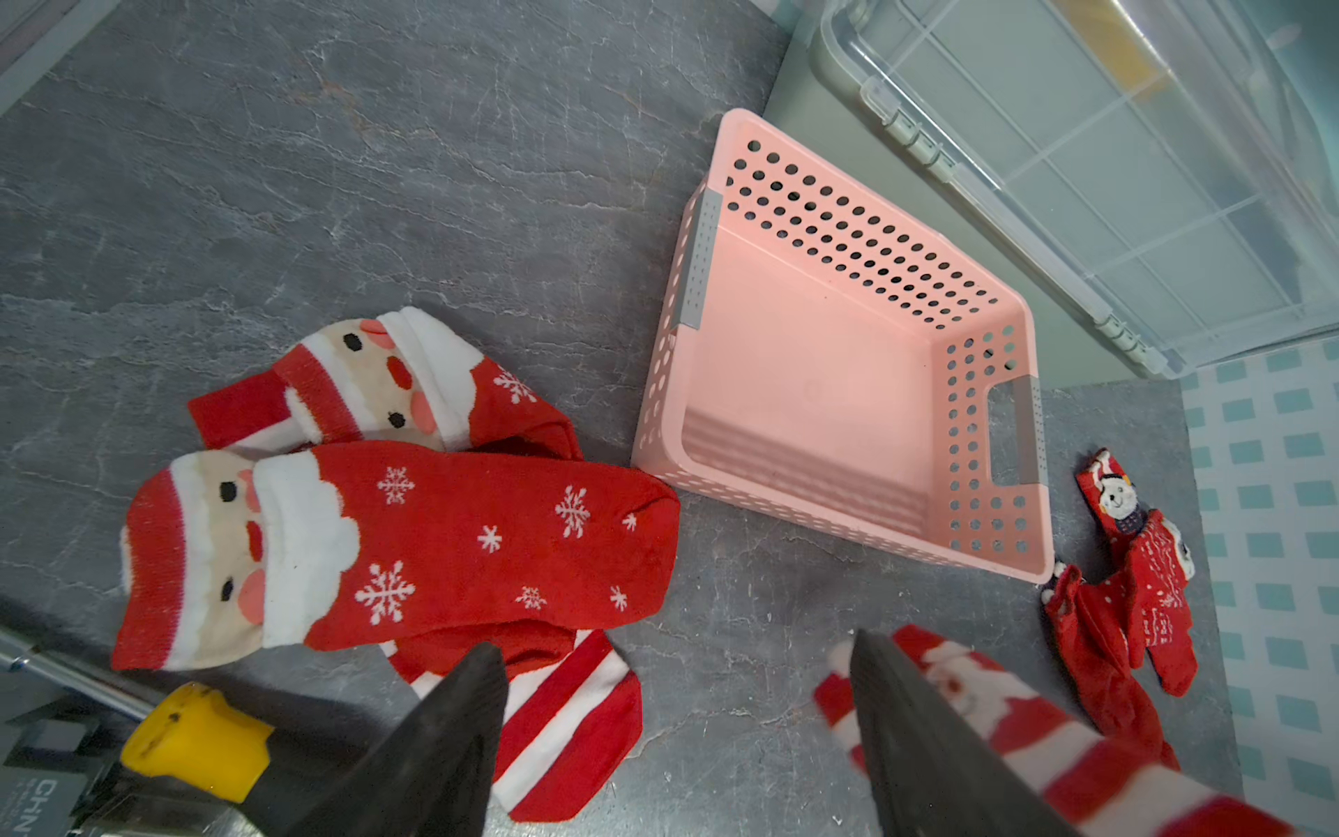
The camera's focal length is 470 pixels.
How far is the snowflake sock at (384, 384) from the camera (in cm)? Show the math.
Real span ≈ 5.6 cm
Edge pixels: (384, 439), (386, 314)
Apparent span = √((386 − 384)² + (439 − 314)²) = 125 px
Depth = focal length × real span ÷ apparent span = 470 × 5.6 ÷ 125 = 21.1 cm
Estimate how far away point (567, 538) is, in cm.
23.3
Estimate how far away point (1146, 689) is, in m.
0.479
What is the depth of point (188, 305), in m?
0.212
